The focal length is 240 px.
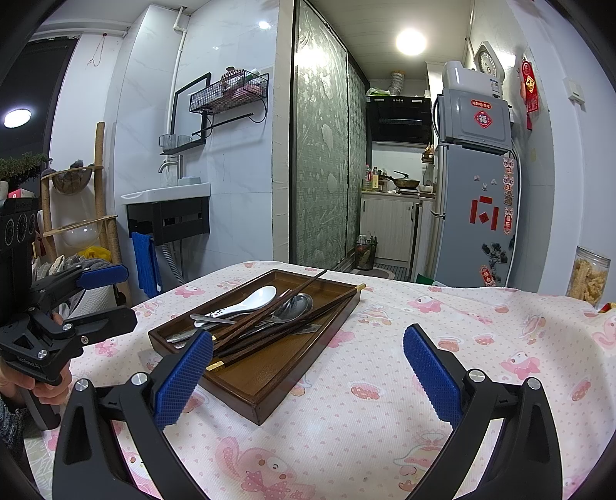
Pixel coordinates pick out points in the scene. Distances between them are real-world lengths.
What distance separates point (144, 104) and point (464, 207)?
1765mm

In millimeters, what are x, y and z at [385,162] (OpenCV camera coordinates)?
(936, -1157, 2525)

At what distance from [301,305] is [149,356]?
0.708 feet

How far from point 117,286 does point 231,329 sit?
1153 mm

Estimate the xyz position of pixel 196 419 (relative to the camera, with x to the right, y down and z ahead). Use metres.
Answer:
(-0.099, 0.144, 0.159)

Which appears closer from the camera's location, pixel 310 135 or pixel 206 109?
pixel 206 109

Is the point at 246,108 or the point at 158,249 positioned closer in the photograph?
the point at 246,108

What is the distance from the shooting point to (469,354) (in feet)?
0.771

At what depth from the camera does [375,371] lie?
231 millimetres

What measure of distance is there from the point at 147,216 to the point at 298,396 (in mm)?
1049

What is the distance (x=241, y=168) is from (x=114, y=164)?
2.513ft

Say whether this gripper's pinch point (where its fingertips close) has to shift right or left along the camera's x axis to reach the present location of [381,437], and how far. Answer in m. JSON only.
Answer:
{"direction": "right", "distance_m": 0.061}

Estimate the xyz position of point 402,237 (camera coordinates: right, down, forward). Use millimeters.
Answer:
(947, -224, 2215)

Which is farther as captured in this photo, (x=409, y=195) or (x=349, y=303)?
(x=409, y=195)

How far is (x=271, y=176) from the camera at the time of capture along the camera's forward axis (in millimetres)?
910

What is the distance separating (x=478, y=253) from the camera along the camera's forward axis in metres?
0.819

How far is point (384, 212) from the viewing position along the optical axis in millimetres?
2242

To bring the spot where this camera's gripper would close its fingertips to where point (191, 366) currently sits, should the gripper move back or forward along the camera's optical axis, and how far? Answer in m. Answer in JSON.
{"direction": "back", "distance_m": 0.045}

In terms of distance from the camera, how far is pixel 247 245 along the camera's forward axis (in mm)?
1058

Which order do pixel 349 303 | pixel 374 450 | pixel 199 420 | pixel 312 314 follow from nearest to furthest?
pixel 374 450, pixel 199 420, pixel 312 314, pixel 349 303

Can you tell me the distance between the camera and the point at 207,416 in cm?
16.6

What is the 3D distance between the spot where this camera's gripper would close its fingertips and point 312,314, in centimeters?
18.4

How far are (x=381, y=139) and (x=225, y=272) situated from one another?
8.578ft

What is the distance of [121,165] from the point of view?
92.6 centimetres

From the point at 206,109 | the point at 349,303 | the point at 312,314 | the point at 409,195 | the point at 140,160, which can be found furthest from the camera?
the point at 409,195

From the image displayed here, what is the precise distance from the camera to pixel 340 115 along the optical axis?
160.8 centimetres

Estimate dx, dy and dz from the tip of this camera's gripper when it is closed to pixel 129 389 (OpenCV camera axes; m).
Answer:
(-0.061, 0.007, -0.076)
